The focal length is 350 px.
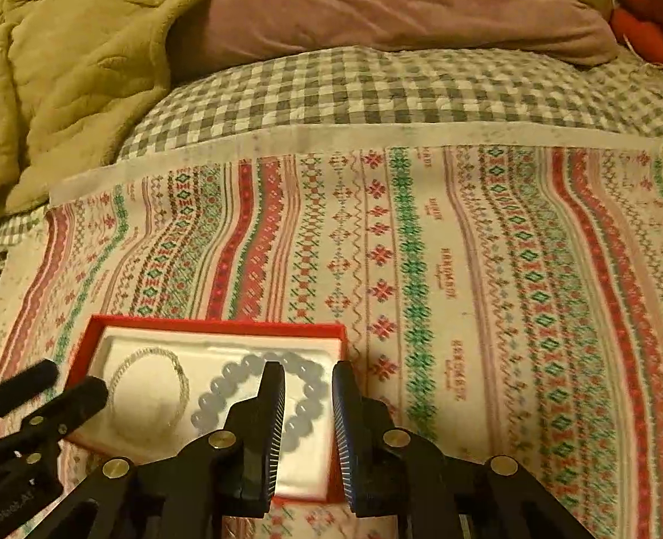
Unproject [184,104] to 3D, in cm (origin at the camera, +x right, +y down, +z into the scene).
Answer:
(-19.7, -22.8, 41.2)

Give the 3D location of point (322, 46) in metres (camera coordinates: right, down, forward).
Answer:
(-0.008, -0.344, 0.465)

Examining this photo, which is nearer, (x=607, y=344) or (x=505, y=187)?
(x=607, y=344)

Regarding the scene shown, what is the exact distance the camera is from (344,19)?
44.5 centimetres

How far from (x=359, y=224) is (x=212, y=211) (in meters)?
0.154

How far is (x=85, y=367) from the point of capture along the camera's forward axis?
193 millimetres

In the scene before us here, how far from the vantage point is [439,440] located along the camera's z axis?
18.5 centimetres

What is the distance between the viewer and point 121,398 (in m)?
0.189

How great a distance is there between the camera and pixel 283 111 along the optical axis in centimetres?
35.2

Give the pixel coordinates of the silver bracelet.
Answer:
(148, 366)

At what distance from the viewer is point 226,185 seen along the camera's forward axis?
13.17 inches

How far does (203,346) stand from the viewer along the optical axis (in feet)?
0.662

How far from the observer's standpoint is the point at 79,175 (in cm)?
34.9

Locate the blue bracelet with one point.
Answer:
(222, 395)

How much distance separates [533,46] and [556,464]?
59.0 centimetres

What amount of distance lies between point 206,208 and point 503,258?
0.923 feet

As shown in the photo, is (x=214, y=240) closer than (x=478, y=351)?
No

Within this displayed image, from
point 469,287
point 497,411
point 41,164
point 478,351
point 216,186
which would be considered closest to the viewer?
point 497,411

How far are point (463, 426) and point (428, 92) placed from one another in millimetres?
327
